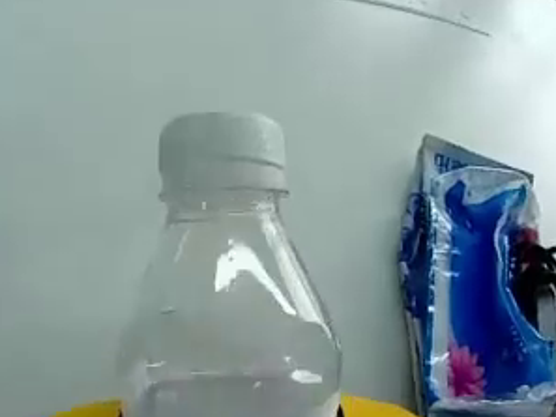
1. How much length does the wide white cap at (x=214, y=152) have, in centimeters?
approx. 2.8 centimeters
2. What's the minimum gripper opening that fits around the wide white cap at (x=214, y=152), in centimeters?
approx. 1.7 centimeters
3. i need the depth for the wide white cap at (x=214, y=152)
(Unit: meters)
approx. 0.085 meters
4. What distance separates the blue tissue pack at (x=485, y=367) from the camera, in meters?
approx. 0.159 meters
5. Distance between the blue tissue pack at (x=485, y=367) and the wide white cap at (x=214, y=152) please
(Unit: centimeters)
approx. 17.3 centimeters
